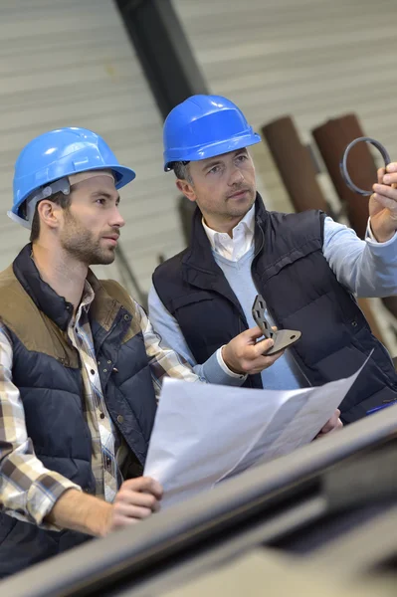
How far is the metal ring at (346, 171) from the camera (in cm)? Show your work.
Opposite edges: (377, 140), (349, 189)
True size: about 16.0 cm
Size in pixels = sqrt((377 - 349)^2 + (189 - 140)^2) = 56 px
Focal length: about 750 px
Distance from the camera = focal length * true size / size in pixels = 750 * 16.0 / 56 = 214.3 cm
